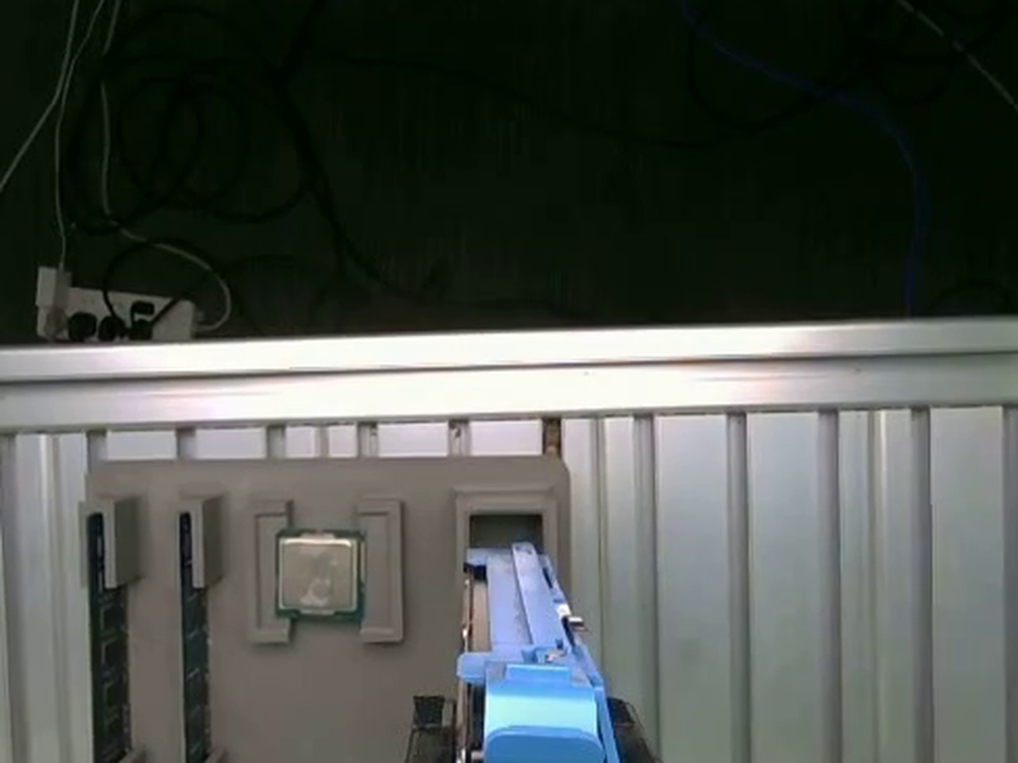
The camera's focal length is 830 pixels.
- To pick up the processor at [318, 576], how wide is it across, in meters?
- 0.035 m.
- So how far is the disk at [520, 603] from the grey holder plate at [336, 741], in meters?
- 0.195 m.
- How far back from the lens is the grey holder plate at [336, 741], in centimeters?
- 35.3 cm.
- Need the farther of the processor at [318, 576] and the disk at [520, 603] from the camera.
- The processor.
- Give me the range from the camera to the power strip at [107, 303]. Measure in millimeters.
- 1180 mm.
